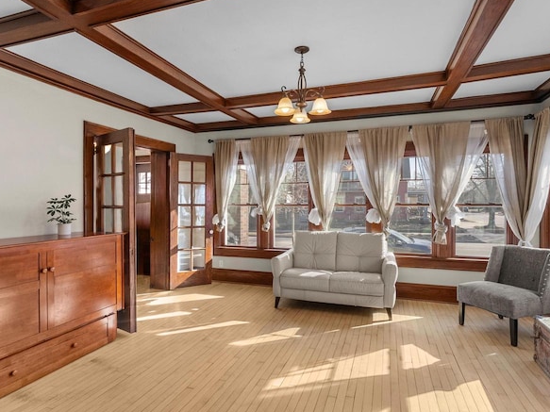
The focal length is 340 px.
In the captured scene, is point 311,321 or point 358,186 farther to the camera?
point 358,186

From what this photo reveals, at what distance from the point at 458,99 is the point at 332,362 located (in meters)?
3.74

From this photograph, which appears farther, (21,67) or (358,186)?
(358,186)

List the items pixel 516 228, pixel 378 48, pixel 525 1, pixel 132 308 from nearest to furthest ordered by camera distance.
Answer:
pixel 525 1 → pixel 378 48 → pixel 132 308 → pixel 516 228

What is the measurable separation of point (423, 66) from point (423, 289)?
2.98 m

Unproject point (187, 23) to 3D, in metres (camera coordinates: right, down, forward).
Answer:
(-0.66, -1.38, 2.52)

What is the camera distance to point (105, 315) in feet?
10.8

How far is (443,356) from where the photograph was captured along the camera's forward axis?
3.04 m

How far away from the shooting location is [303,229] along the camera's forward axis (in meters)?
5.48

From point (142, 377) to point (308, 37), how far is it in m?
3.07

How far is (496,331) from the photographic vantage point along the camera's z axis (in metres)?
3.61

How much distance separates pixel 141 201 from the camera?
6.36 meters

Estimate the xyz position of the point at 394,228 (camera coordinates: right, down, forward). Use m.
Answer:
(1.77, 0.34, 4.99)

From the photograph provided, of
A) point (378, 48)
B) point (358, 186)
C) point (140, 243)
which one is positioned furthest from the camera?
point (140, 243)

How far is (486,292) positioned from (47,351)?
4126 millimetres

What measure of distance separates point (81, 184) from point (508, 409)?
14.7 ft

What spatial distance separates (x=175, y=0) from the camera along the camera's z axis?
209 cm

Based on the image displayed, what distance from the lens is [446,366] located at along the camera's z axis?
113 inches

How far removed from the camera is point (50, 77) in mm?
3441

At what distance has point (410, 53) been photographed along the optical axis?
3.07 metres

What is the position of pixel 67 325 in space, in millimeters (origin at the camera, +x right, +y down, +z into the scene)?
(-1793, 1034, 2883)

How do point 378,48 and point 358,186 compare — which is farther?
point 358,186

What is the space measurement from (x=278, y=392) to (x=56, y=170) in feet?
10.4
